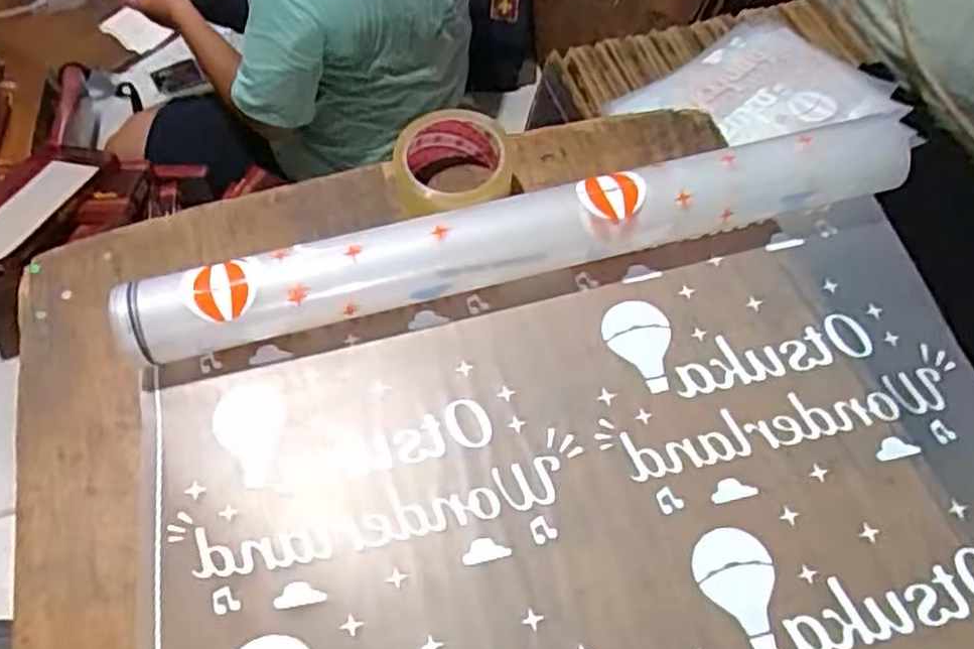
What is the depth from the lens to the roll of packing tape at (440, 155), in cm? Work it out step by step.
Edge pixels: (386, 174), (508, 147)
True size parallel to the image plane ~ 10.3 cm
Apparent size = sqrt((508 - 386)**2 + (174 - 147)**2) = 125 px
Focal length ~ 760 px
Depth = focal length * true size / apparent size = 760 * 10.3 / 125 = 62.6 cm
